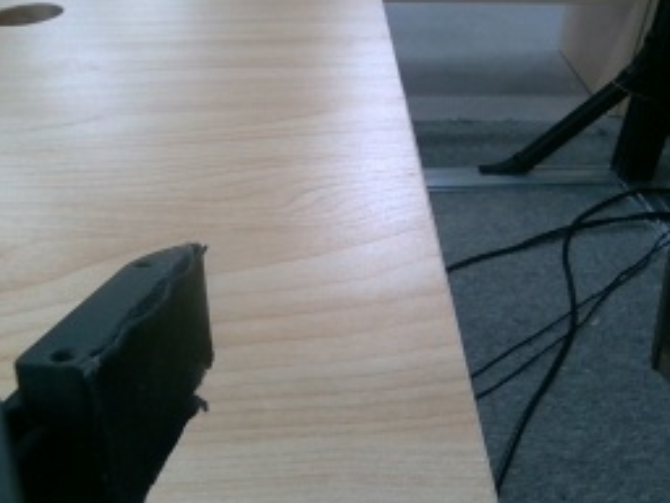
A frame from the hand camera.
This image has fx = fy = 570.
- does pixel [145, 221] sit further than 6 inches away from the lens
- Yes
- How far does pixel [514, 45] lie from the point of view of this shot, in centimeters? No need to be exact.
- Roughly 198 centimeters
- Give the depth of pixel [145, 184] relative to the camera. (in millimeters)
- Roughly 237 millimeters
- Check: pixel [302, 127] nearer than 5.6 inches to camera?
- No
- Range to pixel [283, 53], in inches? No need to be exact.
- Roughly 14 inches
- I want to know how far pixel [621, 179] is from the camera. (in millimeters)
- Roughly 1270 millimeters
